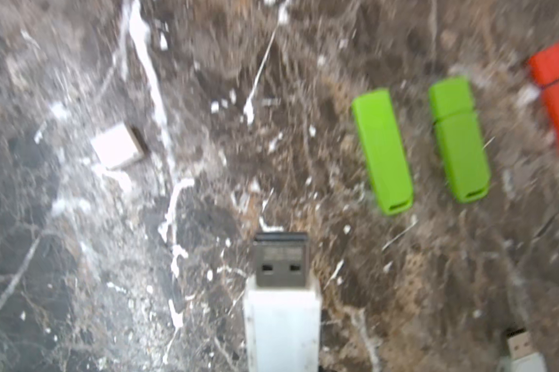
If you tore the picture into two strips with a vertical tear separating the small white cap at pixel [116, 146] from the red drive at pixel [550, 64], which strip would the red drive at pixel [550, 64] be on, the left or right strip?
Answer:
right
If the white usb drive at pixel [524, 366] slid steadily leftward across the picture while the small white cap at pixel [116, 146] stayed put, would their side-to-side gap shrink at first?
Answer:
yes
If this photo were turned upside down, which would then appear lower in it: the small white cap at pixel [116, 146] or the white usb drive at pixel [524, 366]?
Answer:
the small white cap
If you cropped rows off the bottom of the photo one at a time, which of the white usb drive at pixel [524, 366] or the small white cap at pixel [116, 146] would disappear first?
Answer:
the white usb drive
